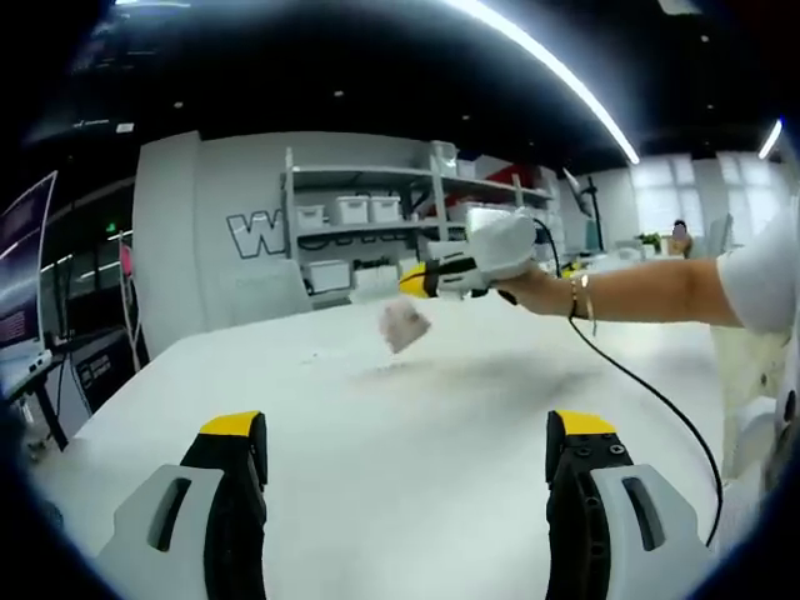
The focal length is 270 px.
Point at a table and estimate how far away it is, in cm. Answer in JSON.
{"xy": [411, 425], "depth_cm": 25.6}
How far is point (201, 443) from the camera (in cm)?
6.7
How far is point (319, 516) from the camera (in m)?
0.138
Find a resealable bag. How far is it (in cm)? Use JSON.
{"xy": [403, 324], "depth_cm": 39.0}
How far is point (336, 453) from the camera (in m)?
0.218
